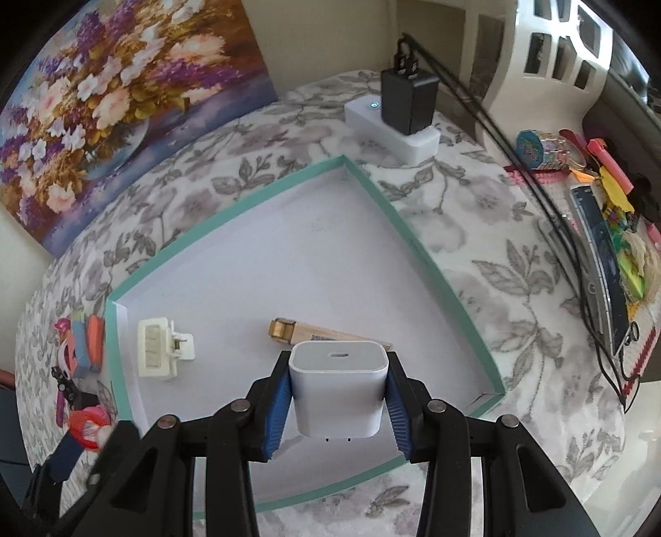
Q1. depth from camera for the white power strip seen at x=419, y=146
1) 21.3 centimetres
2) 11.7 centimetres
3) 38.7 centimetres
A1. 1) 21.3 centimetres

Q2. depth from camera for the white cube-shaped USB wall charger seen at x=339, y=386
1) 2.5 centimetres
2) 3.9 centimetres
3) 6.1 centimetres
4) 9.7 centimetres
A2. 4) 9.7 centimetres

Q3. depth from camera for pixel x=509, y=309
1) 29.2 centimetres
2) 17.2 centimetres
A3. 2) 17.2 centimetres

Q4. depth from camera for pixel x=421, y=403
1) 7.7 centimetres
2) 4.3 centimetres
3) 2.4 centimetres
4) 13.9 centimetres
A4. 1) 7.7 centimetres

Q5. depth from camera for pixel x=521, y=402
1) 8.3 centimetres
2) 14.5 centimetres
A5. 2) 14.5 centimetres

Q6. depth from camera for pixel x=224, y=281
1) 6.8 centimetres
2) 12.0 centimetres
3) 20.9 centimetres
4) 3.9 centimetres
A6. 3) 20.9 centimetres

